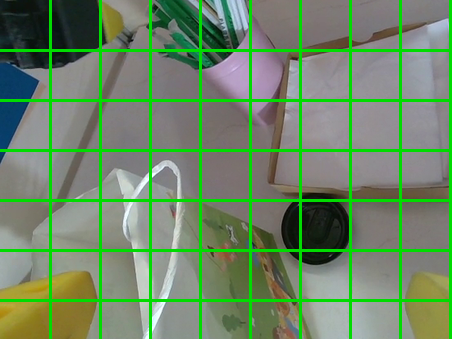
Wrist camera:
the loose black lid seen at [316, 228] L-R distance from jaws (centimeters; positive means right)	8.7
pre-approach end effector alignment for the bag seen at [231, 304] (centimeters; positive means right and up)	(-1.5, -14.7)
